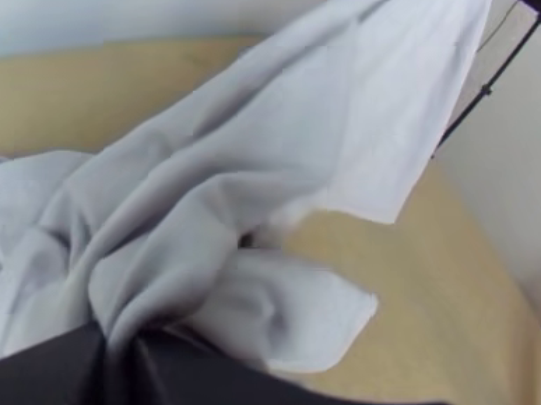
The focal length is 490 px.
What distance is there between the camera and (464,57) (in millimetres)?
228

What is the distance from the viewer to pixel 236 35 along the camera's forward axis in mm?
744

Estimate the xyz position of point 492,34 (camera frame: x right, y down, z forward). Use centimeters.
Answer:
(71.9, -49.2, 131.2)

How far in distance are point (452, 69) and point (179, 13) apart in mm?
468

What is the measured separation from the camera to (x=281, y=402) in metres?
0.06

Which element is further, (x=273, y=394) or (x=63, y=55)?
(x=63, y=55)

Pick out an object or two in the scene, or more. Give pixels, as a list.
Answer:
- cloth (206, 172)

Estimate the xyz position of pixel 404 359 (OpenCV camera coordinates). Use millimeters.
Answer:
(143, 153, 459)

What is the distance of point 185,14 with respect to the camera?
61.4 cm

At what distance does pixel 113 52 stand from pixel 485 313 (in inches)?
22.54

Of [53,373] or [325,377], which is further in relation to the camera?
[325,377]

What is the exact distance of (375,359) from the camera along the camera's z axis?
43.5 centimetres

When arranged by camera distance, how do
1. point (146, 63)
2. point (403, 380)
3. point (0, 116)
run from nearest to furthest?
point (0, 116)
point (403, 380)
point (146, 63)

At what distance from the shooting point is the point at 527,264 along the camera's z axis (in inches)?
64.40

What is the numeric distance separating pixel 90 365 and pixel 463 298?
595 millimetres

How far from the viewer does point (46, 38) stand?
18.48 inches

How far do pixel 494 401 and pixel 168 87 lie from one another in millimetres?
534

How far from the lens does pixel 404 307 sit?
50.4 cm
